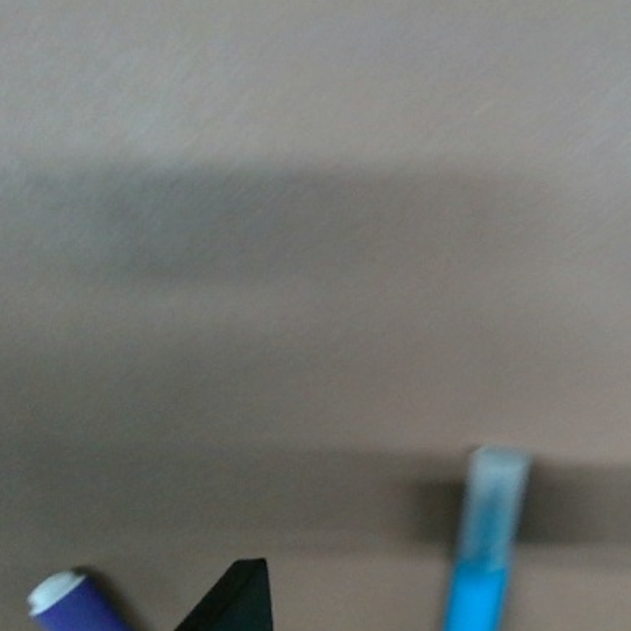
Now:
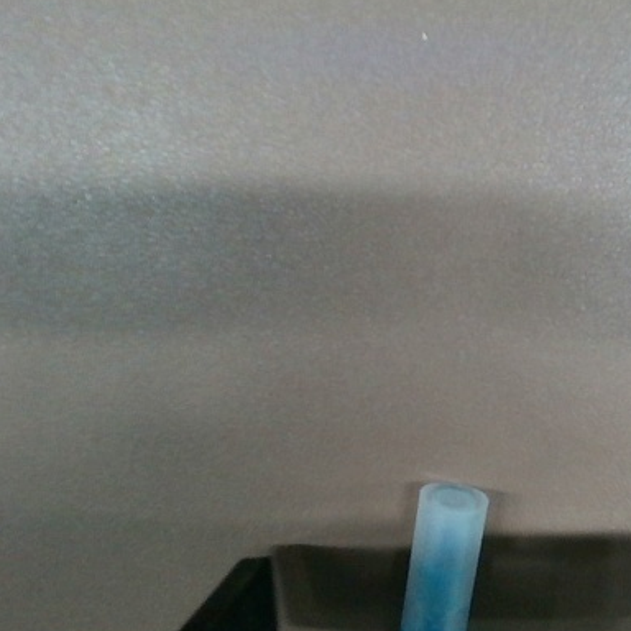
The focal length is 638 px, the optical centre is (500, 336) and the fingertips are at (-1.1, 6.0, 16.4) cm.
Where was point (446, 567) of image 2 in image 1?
[497, 508]
